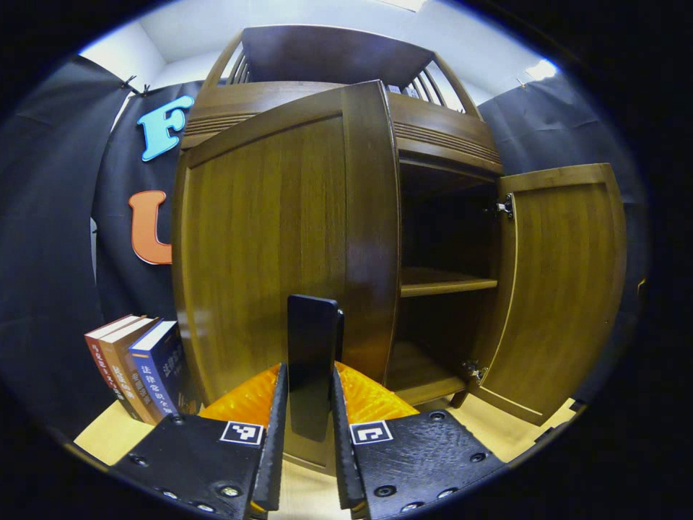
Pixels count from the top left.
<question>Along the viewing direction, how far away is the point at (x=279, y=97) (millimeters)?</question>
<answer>Maybe 249 millimeters.</answer>
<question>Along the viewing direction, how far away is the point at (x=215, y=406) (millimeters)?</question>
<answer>Maybe 68 millimeters.</answer>
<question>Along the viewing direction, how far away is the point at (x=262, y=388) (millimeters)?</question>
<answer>Maybe 93 millimeters.</answer>
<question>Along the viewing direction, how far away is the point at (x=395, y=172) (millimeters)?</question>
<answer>Maybe 122 millimeters.</answer>
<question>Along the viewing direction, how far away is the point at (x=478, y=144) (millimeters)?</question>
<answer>Maybe 329 millimeters.</answer>
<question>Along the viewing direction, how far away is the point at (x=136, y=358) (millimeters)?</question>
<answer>Maybe 199 millimeters.</answer>
